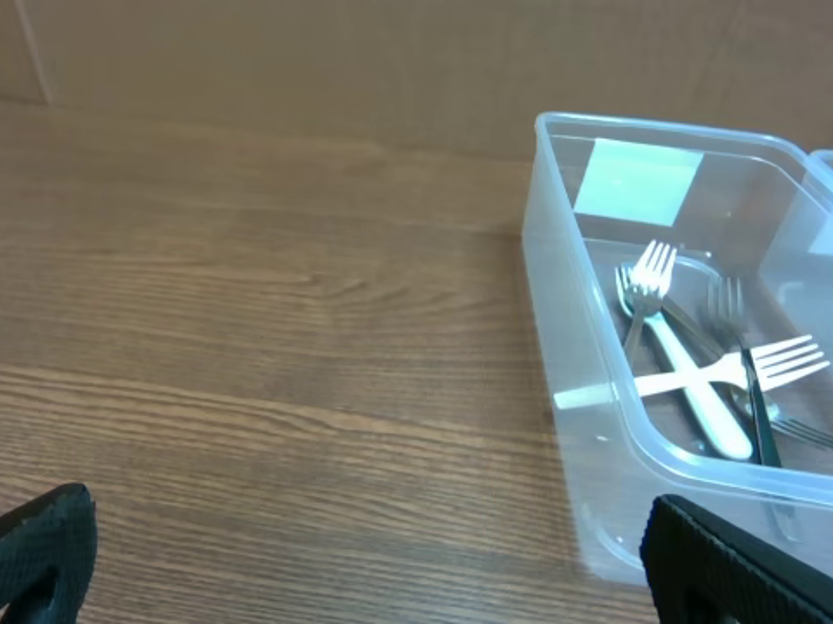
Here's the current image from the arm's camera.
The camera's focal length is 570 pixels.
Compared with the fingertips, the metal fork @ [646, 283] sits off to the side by 205 mm right.
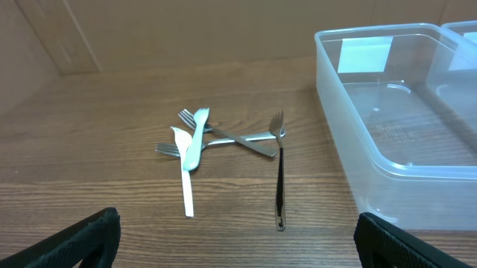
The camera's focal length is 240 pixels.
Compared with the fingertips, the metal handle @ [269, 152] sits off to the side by 42 mm right.
